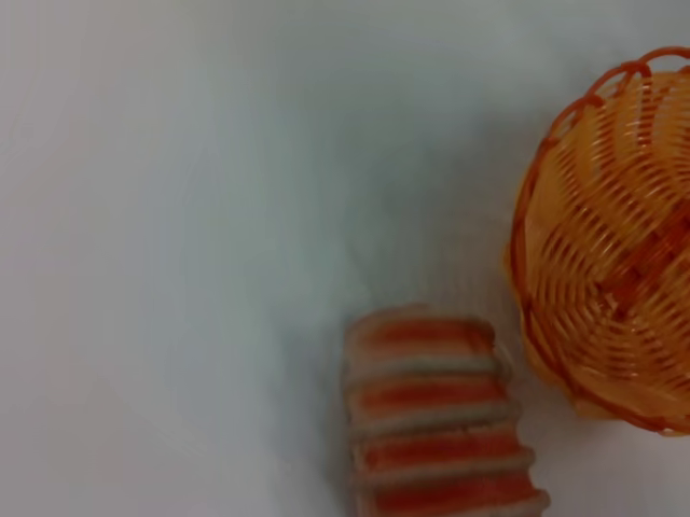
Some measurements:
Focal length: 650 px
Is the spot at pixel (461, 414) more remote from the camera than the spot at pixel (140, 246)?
No
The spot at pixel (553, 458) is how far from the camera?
10 in
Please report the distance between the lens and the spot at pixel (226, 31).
11 in
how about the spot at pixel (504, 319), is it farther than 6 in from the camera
Yes
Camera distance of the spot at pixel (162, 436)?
9 in
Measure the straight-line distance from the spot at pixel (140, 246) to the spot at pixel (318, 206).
3 in
